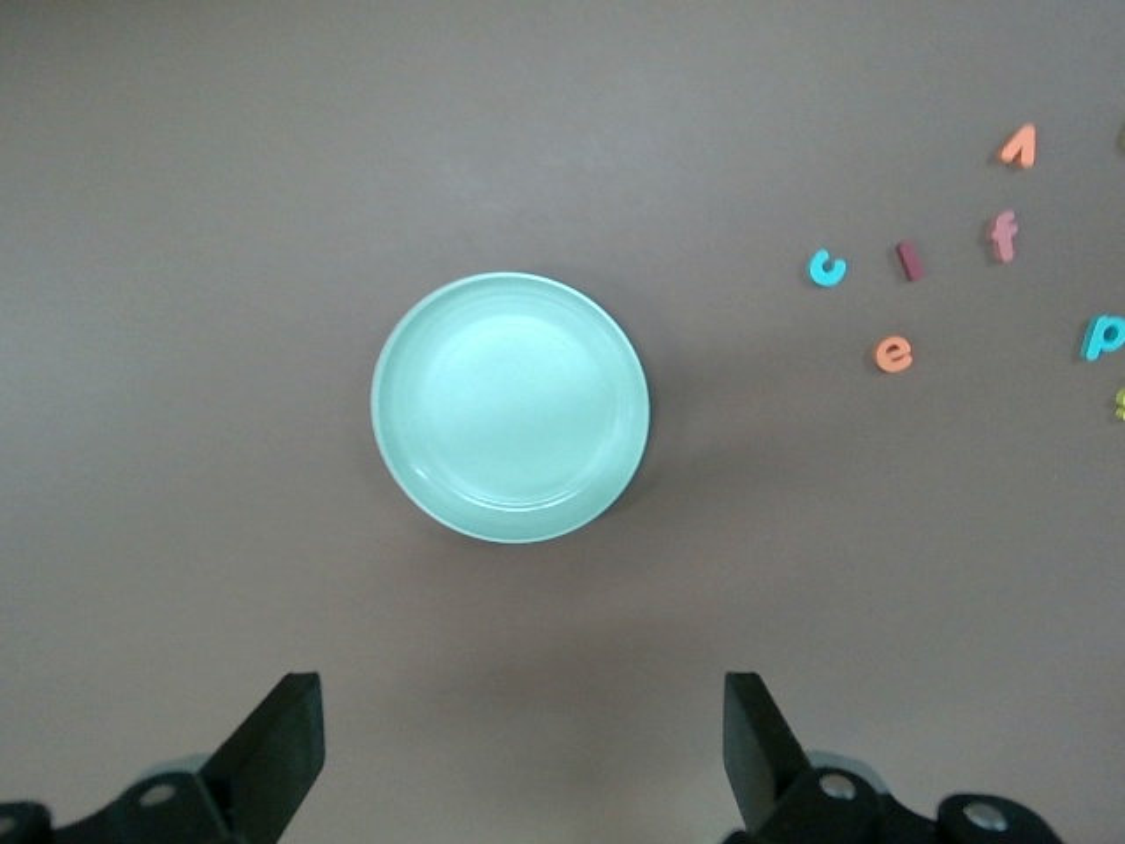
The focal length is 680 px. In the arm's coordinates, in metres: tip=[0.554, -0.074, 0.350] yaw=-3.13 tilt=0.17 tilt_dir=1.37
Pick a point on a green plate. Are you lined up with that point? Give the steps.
Green plate: pixel (510, 394)
Going straight down, the gripper lands at: (570, 392)
Gap right in the picture ≈ -0.044 m
Gap up in the picture ≈ -0.001 m
Picture right, in the arm's axes = (cos(yaw), sin(yaw)) = (cos(-3.13), sin(-3.13)) = (-1.000, -0.012)
Picture up, in the arm's axes = (-sin(yaw), cos(yaw)) = (0.012, -1.000)
Move = gap right × picture right + gap up × picture up = -0.044 × (-1.000, -0.012) + (-0.001) × (0.012, -1.000) = (0.044, 0.002) m
New position = tip + move = (0.554, -0.074) + (0.044, 0.002) = (0.598, -0.072) m
Length of the move = √(0.044² + 0.002²) = 0.044 m
Lined up (within 0.02 m)? 0.044 ≥ 0.02, so no
